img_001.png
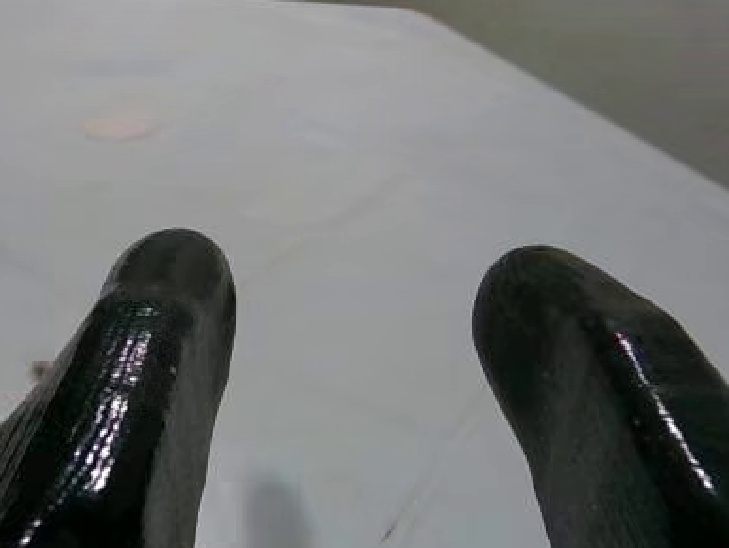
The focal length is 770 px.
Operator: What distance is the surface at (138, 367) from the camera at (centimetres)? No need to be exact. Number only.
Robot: 7
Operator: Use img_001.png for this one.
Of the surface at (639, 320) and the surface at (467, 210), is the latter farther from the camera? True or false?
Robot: true
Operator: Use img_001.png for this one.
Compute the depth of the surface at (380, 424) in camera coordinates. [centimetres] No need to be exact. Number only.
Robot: 27
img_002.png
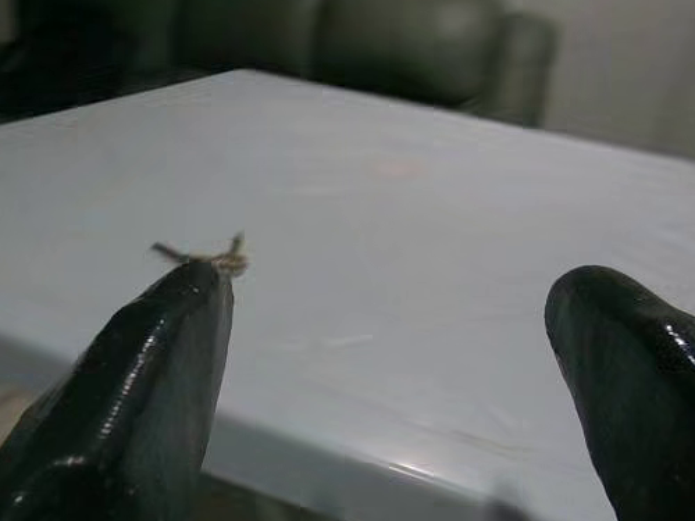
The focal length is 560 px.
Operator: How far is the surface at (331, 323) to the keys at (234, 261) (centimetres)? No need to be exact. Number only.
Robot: 9
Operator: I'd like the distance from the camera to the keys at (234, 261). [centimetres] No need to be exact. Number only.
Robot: 36
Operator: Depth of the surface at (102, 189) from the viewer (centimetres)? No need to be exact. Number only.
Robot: 44
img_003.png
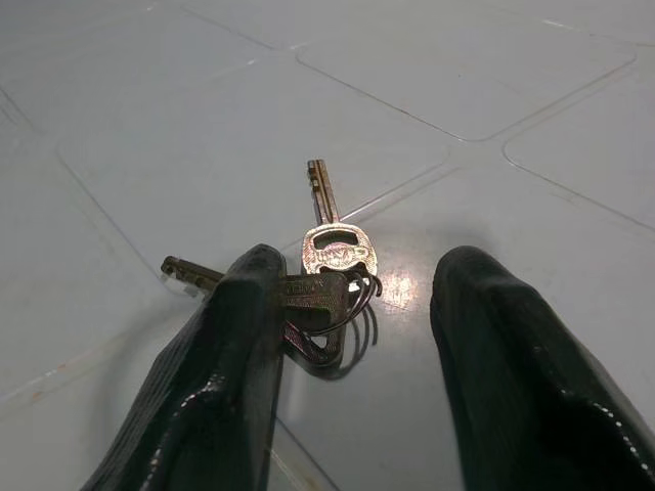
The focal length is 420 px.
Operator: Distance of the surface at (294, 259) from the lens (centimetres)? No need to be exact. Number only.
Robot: 12
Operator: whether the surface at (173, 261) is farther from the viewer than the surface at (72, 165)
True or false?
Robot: false
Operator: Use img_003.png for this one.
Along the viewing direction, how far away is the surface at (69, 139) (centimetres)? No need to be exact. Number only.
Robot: 16
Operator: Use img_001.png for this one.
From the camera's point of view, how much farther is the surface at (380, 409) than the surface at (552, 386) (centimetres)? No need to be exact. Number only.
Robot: 19
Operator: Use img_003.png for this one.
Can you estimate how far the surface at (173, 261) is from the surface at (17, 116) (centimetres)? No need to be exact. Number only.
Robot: 12
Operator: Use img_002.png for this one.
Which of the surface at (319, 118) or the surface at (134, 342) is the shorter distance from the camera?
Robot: surface at (134, 342)
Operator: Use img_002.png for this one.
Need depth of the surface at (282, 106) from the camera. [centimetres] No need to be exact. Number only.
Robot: 85
